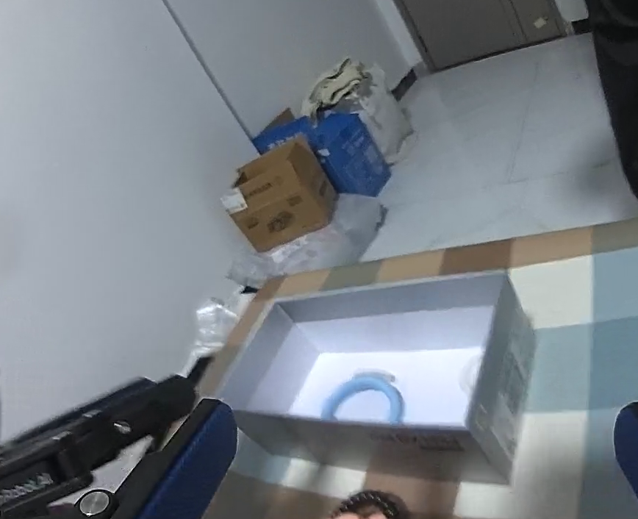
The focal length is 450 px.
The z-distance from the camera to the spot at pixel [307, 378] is 1.1 ft.
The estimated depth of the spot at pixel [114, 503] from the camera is 0.2 ft.
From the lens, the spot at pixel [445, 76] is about 7.5 ft away.
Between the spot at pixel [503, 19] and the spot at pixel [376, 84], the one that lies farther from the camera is the spot at pixel [503, 19].
